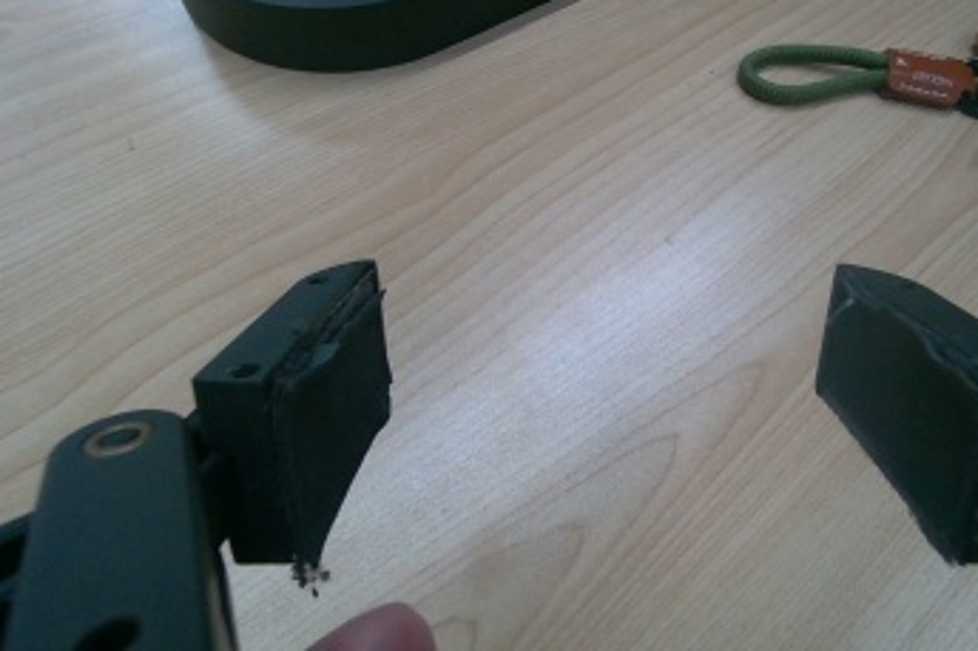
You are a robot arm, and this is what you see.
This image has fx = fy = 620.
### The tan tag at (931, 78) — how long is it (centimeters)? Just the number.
4.1

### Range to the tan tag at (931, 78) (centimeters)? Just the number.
26.2

